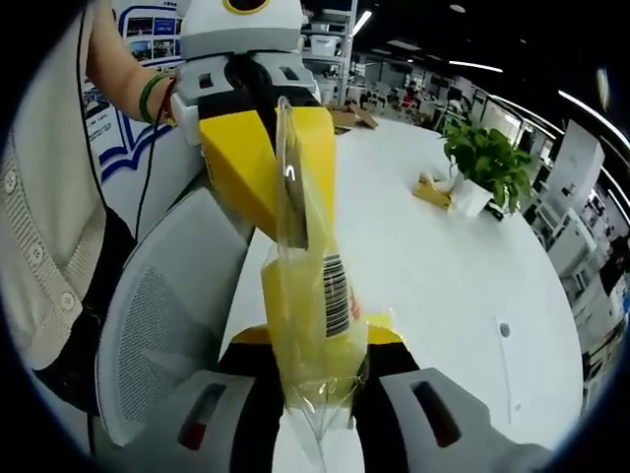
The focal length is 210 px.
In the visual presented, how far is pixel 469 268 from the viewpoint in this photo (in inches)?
16.83

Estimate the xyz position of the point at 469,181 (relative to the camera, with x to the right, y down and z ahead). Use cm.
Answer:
(48.1, -16.2, 51.2)

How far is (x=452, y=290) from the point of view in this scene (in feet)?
1.251

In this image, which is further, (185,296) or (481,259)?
(481,259)

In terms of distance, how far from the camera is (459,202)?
58.0 cm

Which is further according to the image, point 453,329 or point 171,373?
point 453,329

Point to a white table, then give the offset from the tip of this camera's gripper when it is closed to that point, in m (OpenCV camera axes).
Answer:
(443, 256), offset (0.308, 0.004, 0.324)

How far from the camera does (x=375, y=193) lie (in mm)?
621

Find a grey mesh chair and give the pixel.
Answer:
(161,314)

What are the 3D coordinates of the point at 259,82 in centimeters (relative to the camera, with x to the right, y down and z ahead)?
(-2.7, -7.1, 7.6)

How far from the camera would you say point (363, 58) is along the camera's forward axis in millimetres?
3961

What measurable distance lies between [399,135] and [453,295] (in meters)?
1.130

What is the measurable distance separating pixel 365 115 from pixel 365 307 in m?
1.278

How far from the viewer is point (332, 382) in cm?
6.2

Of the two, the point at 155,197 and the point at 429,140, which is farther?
the point at 155,197

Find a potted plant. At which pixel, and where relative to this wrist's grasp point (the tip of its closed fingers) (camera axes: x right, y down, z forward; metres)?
(482, 162), offset (0.441, -0.248, 0.278)

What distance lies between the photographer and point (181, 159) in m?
1.621

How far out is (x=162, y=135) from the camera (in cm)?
123.4

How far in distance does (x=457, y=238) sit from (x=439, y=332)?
1.011 feet

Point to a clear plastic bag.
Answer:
(313,305)

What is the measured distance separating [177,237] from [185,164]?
1.935 metres
